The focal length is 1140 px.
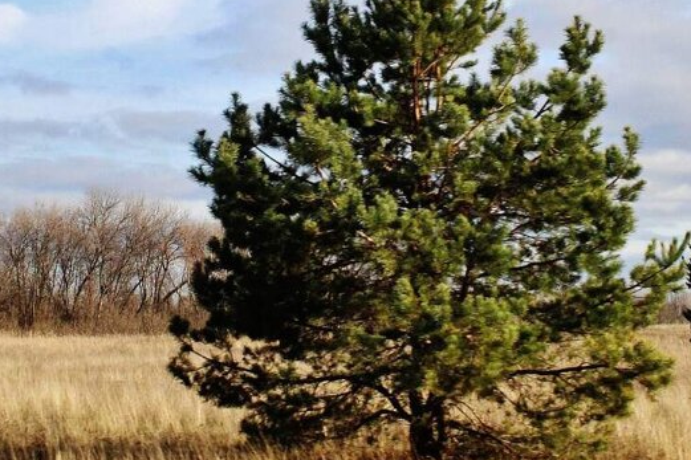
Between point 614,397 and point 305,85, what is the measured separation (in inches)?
157

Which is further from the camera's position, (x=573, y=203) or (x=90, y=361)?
(x=90, y=361)

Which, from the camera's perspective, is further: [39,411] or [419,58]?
[39,411]

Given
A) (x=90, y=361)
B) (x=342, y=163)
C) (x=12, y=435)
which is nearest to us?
(x=342, y=163)

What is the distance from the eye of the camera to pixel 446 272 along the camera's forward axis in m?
10.1

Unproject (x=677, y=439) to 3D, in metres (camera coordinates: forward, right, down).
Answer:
(12.04, 3.48, 2.19)

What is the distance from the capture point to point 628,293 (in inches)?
415

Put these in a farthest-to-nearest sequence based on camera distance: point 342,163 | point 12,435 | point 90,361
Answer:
point 90,361
point 12,435
point 342,163

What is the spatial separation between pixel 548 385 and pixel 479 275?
4.80ft

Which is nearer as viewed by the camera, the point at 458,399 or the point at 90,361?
the point at 458,399

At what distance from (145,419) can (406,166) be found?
6.94 metres

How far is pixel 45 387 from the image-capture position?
2006cm

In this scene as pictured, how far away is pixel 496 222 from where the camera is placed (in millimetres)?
10671

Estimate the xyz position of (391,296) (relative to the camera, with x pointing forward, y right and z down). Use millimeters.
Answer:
(10162, 415, 584)

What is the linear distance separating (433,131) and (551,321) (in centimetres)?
207

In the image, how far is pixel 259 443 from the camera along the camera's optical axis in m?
11.9

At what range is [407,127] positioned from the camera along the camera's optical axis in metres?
10.9

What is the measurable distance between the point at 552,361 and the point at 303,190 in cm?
289

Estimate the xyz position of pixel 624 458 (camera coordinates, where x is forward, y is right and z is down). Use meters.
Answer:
(11.69, 2.83, 2.31)

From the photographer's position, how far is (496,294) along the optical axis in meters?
10.4

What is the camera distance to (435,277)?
33.5 feet

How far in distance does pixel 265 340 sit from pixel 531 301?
2599 millimetres

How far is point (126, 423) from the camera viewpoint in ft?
51.5
